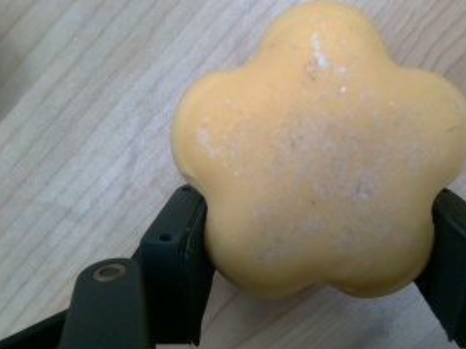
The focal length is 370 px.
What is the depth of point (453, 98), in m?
0.073
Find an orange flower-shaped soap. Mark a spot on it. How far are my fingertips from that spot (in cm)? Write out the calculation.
Where the fingertips would meet: pixel (304, 225), depth ≈ 11.4 cm
Orange flower-shaped soap: pixel (324, 135), depth ≈ 6.9 cm
Ahead = object depth − fingertip depth = 6.9 − 11.4 = -4.5 cm
Right of the fingertips ≈ 0.0 cm
Down from the fingertips ≈ -2.0 cm
Distance = √(ahead² + right² + down²) = √((-4.5)² + 0.0² + (-2.0)²) = 4.9 cm
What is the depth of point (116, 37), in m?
0.104
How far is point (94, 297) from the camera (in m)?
0.062
